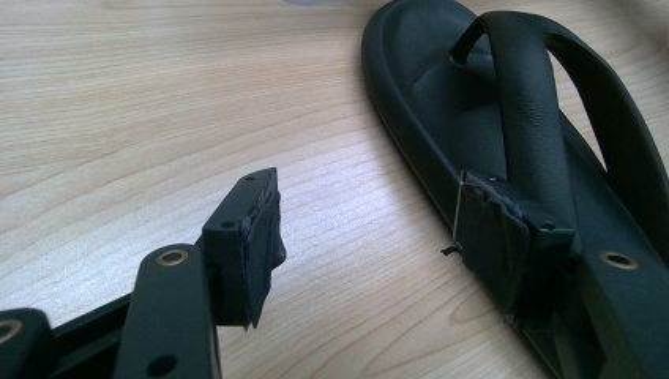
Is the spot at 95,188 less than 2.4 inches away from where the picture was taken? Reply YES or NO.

NO

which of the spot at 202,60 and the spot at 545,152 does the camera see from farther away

Comparing the spot at 202,60 with the spot at 545,152, the object at greater depth is the spot at 202,60.

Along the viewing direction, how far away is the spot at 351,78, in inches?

The spot at 351,78 is at a depth of 8.2 inches.

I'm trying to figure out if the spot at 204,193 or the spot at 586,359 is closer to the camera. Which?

Depth-wise, of the spot at 204,193 and the spot at 586,359, the nearer is the spot at 586,359.

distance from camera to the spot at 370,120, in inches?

The spot at 370,120 lies at roughly 7.8 inches from the camera.

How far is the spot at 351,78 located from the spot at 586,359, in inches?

The distance separating the spot at 351,78 and the spot at 586,359 is roughly 7.1 inches.

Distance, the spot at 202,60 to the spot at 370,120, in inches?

The vector from the spot at 202,60 to the spot at 370,120 has a length of 3.9 inches.

